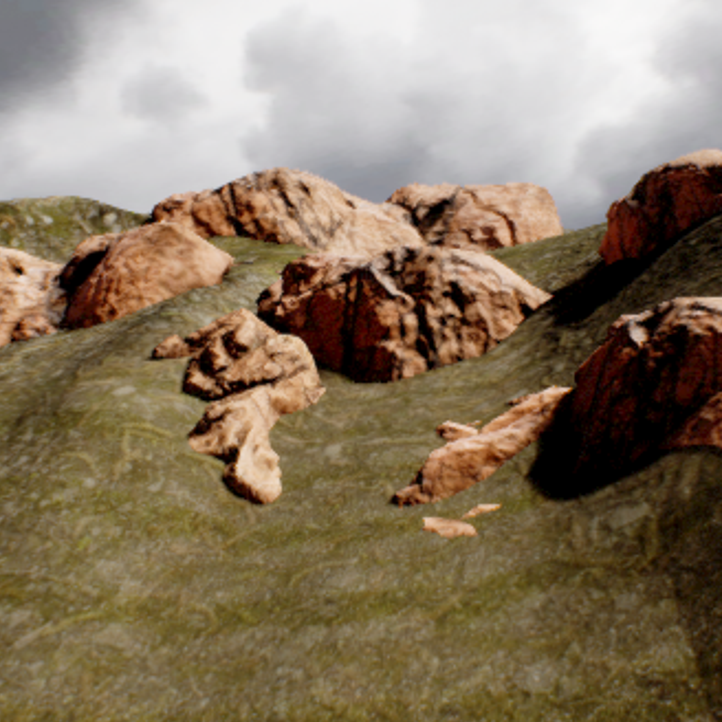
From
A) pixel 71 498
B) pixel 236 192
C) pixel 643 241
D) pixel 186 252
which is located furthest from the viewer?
pixel 236 192

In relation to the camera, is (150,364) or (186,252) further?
(186,252)

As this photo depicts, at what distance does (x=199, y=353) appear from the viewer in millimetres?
28178

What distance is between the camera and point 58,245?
6077 centimetres

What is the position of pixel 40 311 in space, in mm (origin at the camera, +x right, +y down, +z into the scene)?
(-18405, -2998, 40538)

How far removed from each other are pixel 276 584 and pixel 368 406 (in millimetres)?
10824

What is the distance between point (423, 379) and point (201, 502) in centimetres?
1110

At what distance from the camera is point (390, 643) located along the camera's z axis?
44.2 ft

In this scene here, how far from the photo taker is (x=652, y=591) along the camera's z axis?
12107 mm

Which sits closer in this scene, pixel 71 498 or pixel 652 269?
pixel 71 498

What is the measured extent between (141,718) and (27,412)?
1509 centimetres

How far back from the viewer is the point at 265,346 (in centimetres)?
2750

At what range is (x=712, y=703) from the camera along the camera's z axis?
977 centimetres

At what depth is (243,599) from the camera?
53.6 ft

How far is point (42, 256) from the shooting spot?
193 ft

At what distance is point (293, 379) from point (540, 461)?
36.6 ft

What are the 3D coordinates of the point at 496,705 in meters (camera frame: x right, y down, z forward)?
(2.07, 5.19, 11.26)

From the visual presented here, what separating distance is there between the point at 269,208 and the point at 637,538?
2012 inches

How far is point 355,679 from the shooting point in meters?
12.8

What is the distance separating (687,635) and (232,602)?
9550mm

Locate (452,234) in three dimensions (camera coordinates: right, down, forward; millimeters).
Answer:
(8450, -11922, 64338)

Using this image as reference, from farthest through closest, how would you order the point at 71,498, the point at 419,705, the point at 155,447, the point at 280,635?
the point at 155,447 → the point at 71,498 → the point at 280,635 → the point at 419,705

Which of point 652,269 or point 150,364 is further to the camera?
point 150,364
